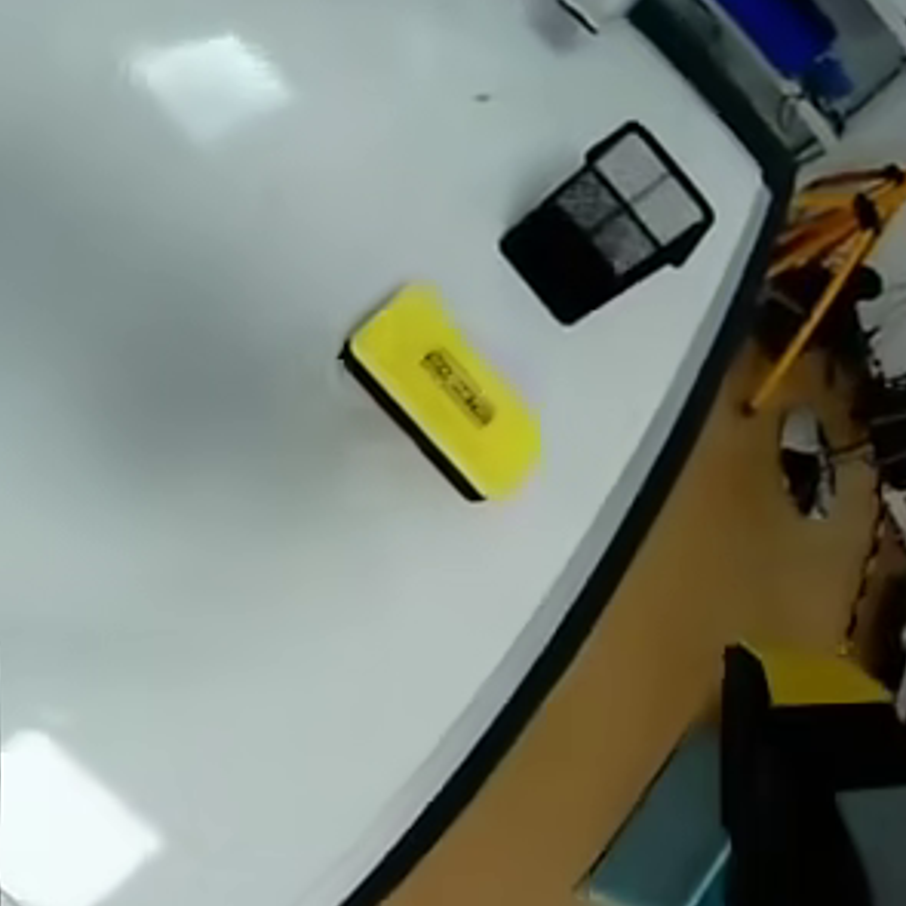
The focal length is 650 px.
the yellow eraser at column 410, row 357 depth from viewpoint:
31.5 cm
true length of the yellow eraser at column 410, row 357:
10.9 cm
